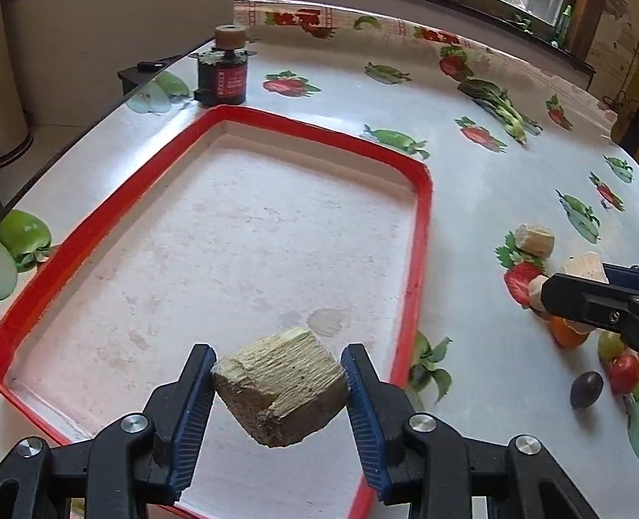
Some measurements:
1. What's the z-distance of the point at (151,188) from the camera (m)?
The camera is 0.252 metres from the point at (151,188).
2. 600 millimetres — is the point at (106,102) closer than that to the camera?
nope
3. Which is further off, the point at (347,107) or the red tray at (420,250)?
Probably the point at (347,107).
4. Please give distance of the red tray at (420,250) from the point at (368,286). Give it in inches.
About 1.7 inches.
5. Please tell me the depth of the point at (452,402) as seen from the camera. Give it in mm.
Depth: 198 millimetres.
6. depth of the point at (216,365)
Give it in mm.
Close to 106 millimetres.
